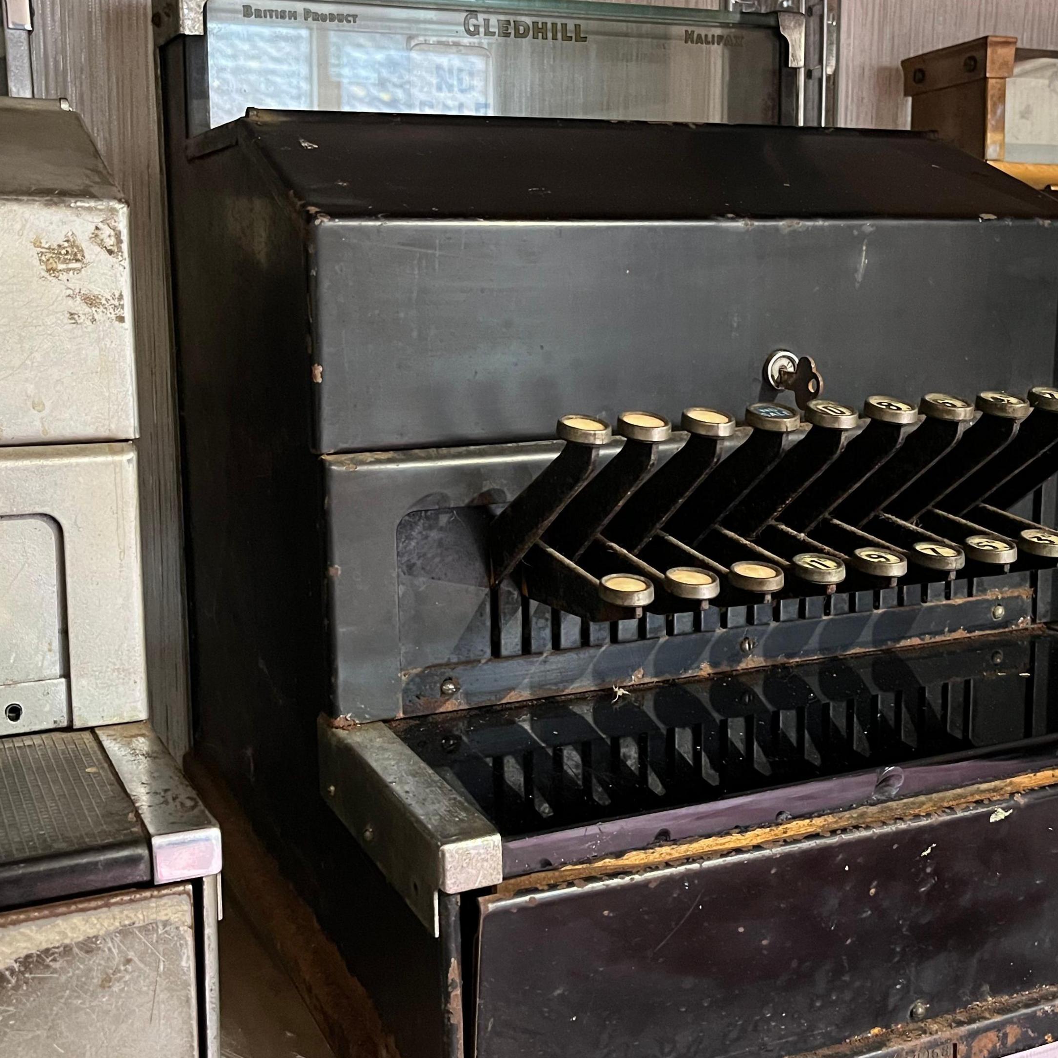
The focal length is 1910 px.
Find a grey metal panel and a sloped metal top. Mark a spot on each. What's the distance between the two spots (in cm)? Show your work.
Grey metal panel: at (664, 317), depth ≈ 76.3 cm
Sloped metal top: at (625, 170), depth ≈ 79.6 cm
Gap in the image plane ≈ 6.7 cm
Depth gap = 79.6 − 76.3 = 3.3 cm
Total distance = √(gap in the image plane² + depth gap²) = √(6.7² + 3.3²) = 7.5 cm
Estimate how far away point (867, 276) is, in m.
0.798
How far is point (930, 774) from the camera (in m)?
0.691
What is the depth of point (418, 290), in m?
0.717
